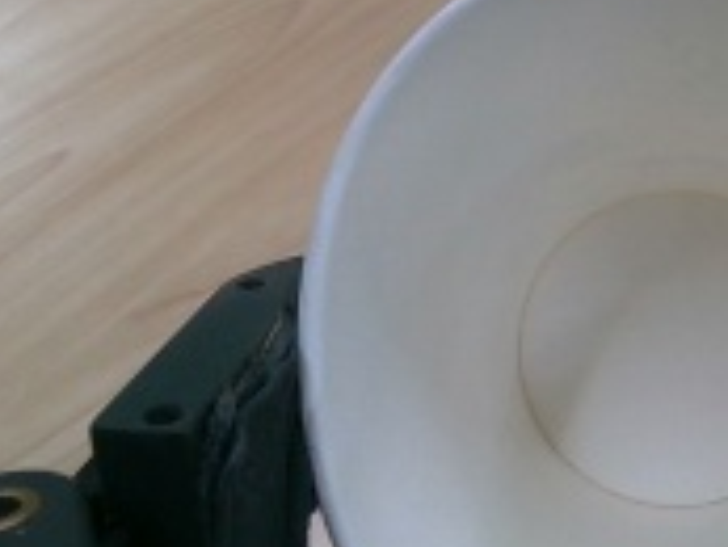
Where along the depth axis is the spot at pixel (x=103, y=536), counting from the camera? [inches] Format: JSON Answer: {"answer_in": 3}
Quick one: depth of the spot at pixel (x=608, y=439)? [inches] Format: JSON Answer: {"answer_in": 5}
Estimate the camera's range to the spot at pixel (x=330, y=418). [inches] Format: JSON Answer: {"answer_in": 3}
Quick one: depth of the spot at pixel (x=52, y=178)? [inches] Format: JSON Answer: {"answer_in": 11}
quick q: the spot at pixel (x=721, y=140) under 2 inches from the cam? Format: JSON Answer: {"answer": false}
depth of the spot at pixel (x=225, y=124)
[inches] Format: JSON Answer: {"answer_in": 12}
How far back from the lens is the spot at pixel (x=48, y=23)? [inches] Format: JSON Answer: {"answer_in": 13}
